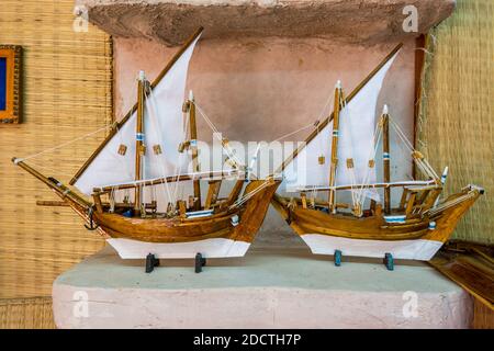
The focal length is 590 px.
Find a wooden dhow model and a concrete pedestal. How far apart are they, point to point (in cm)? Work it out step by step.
Wooden dhow model: pixel (163, 180), depth ≈ 113.1 cm
Concrete pedestal: pixel (257, 293), depth ≈ 102.9 cm
Offset across the image ≈ 26.5 cm
Depth offset = 113.1 - 102.9 = 10.2 cm
Distance = √(offset across the image² + depth offset²) = √(26.5² + 10.2²) = 28.4 cm
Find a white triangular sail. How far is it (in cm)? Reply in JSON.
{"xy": [154, 136], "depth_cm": 113.8}
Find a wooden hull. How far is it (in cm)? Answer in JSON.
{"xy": [175, 228], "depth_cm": 109.3}
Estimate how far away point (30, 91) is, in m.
1.377
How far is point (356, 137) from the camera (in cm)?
117.9
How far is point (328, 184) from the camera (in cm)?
118.7
